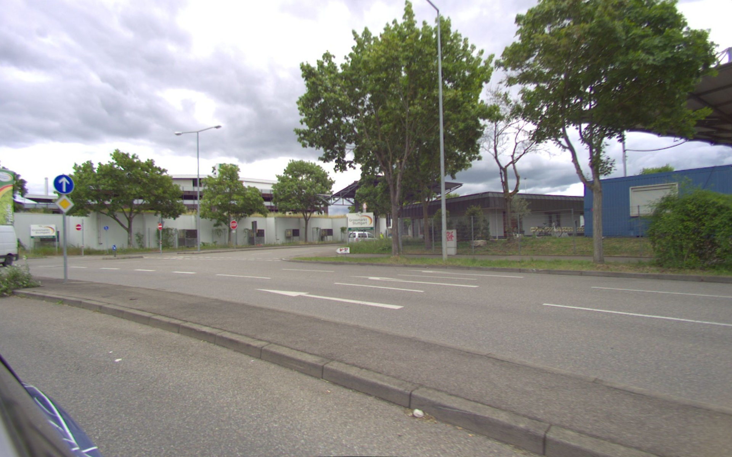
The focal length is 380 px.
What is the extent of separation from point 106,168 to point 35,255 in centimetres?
1029

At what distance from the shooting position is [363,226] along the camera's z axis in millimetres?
29456

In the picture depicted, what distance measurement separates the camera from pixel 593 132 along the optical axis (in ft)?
44.1

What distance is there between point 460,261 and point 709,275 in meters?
9.05

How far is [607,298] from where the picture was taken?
7.60m

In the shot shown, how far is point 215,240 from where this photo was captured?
52.7 metres

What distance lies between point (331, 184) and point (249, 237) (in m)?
14.7

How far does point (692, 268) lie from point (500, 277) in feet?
17.8

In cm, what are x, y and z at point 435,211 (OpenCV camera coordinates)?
(654, -135, 3285)

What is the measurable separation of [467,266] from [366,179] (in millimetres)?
22304

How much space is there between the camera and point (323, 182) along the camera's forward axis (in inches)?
2358

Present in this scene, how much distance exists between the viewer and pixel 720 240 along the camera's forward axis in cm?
1135

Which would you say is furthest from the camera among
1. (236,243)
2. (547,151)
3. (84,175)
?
(236,243)

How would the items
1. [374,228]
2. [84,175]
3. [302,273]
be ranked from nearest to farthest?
[302,273]
[374,228]
[84,175]

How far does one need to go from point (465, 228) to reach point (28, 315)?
22.6 metres

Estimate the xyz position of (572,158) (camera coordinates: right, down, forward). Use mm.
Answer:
(7824, -2470, 14052)

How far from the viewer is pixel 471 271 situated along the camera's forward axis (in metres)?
15.0

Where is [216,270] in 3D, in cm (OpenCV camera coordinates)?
(-695, 203, 1843)

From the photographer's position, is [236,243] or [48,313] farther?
[236,243]

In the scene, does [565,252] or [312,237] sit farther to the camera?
[312,237]

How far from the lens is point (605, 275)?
11992 mm

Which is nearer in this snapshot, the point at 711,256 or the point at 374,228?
the point at 711,256

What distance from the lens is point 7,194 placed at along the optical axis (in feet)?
113
